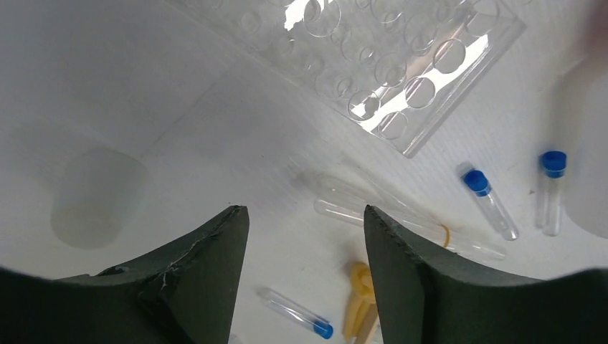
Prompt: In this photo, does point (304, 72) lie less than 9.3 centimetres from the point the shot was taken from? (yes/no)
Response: No.

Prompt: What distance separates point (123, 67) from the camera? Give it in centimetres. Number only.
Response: 14.8

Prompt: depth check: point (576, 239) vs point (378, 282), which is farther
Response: point (576, 239)

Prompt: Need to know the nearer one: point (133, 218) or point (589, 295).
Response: point (589, 295)

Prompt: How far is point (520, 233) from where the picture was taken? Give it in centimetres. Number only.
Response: 26.0

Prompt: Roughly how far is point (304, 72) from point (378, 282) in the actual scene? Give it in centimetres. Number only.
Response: 10.8

